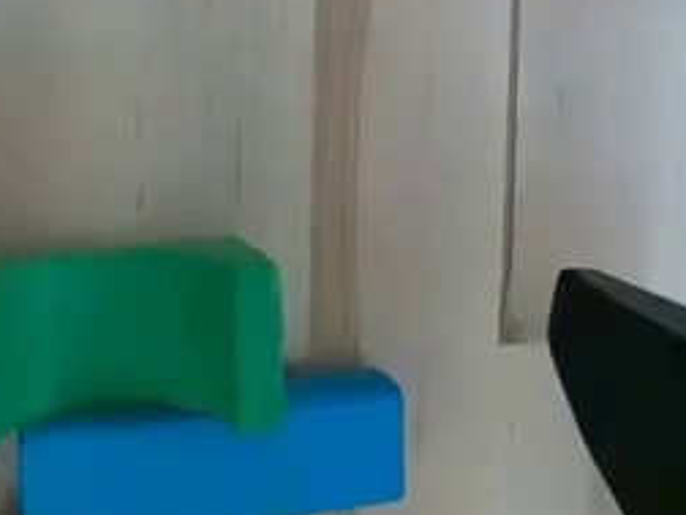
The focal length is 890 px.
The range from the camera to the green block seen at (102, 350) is 164 mm.
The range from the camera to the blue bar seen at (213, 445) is 169 mm.
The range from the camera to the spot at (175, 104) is 169 mm.
